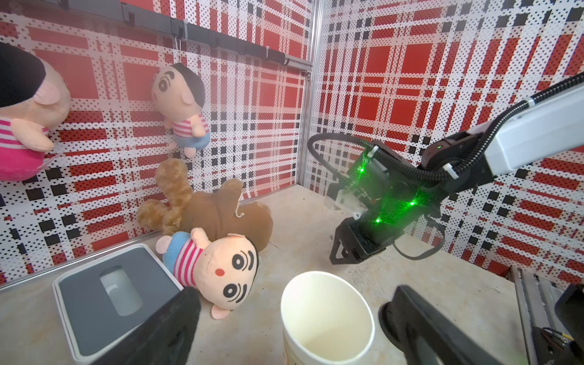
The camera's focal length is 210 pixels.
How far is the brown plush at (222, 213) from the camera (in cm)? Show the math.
Physical span ≈ 24.5 cm
Opposite edges: (164, 194), (271, 230)
Span in pixels = √((271 - 164)² + (230 - 194)²) = 113 px
Distance = focal length · physical span / span in pixels = 210 · 24.5 / 113 = 45.5 cm
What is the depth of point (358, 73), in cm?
73.7
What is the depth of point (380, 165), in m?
0.30
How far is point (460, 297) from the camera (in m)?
0.44
